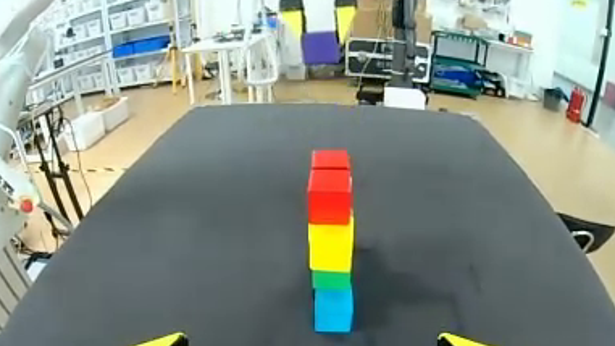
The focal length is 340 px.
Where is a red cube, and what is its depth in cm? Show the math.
Pixel: (331, 186)
Edge pixels: (309, 197), (351, 197)
Size in pixels = 351 - 309 = 42 px
Real size ≈ 2.8 cm
Distance from the camera = focal length × real size / size in pixels = 340 × 2.8 / 42 = 22.7 cm
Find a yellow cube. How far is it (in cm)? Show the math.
Pixel: (331, 243)
Edge pixels: (309, 243), (352, 243)
Size in pixels = 352 - 309 = 43 px
Real size ≈ 3.1 cm
Distance from the camera = focal length × real size / size in pixels = 340 × 3.1 / 43 = 24.5 cm
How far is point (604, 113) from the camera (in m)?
3.061
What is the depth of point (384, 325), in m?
0.281
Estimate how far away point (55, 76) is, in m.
2.117
